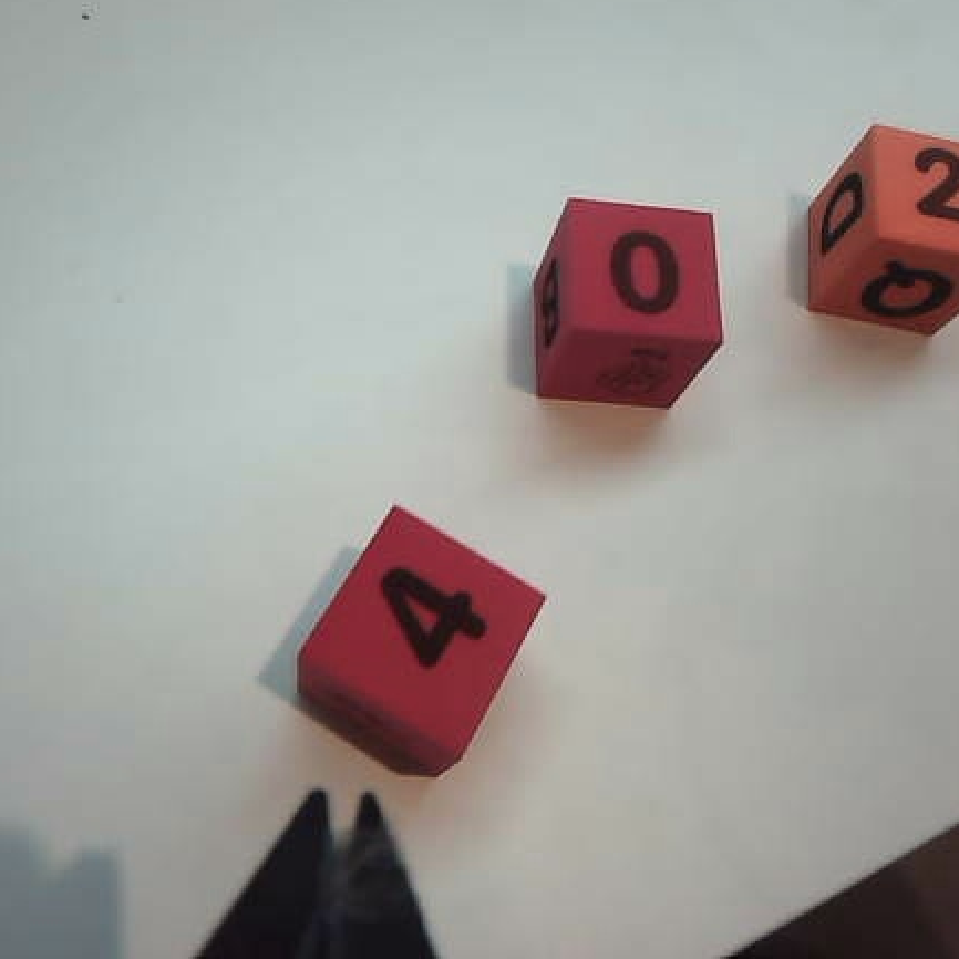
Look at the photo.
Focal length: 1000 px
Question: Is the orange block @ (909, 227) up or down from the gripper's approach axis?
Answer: Down.

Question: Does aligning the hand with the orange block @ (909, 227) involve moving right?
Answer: Yes.

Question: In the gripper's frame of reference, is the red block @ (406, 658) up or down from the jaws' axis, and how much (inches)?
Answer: 4.1 in down.

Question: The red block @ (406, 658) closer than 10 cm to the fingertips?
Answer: No.

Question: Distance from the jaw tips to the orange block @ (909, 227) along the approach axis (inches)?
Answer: 10.9 in.

